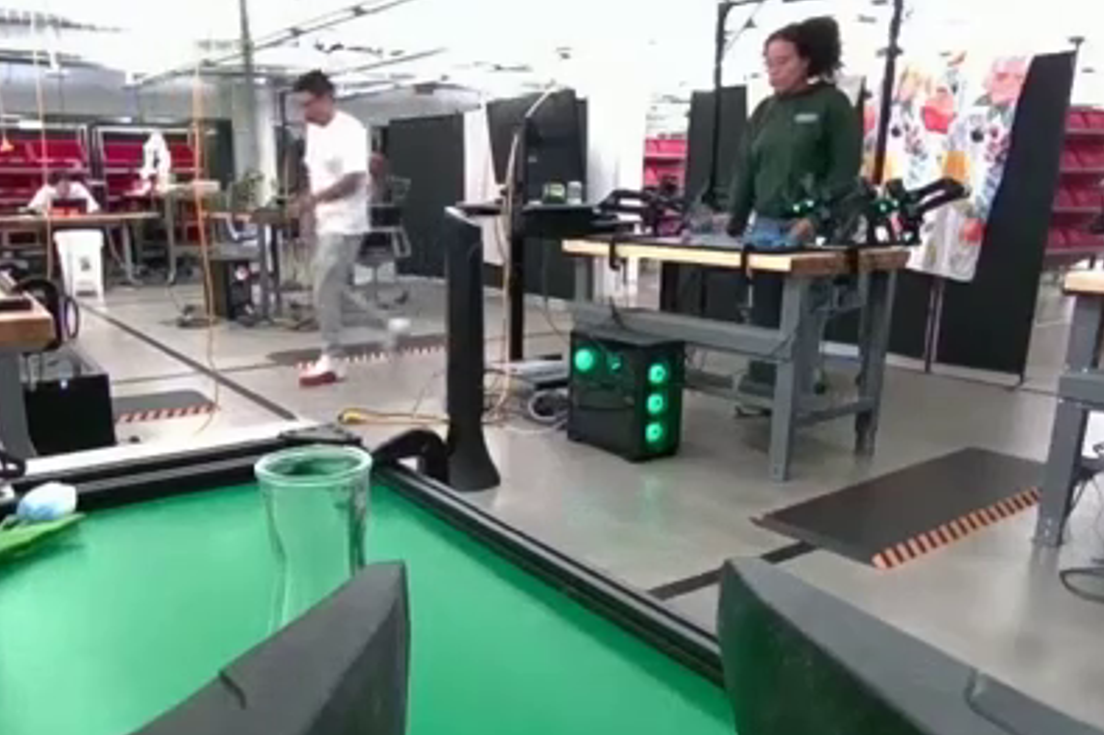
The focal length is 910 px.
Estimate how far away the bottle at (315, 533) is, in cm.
34.5
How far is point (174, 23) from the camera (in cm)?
516.2
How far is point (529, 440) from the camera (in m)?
3.973
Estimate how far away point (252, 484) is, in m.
0.792
